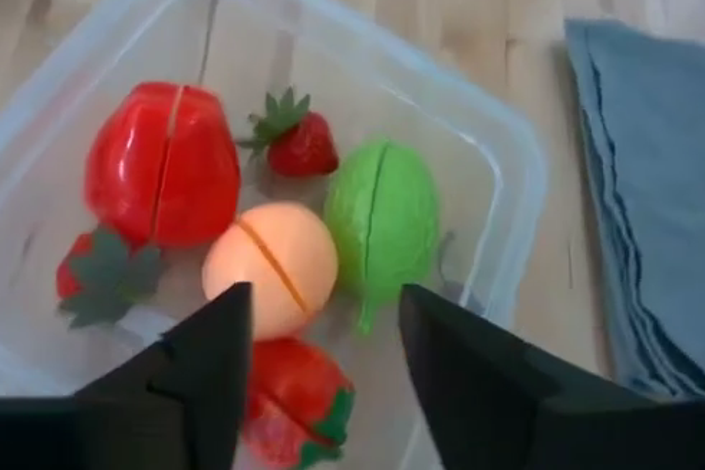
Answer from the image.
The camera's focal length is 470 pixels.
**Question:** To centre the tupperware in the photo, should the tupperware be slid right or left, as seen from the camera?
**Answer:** right

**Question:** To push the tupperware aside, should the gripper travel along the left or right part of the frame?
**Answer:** left

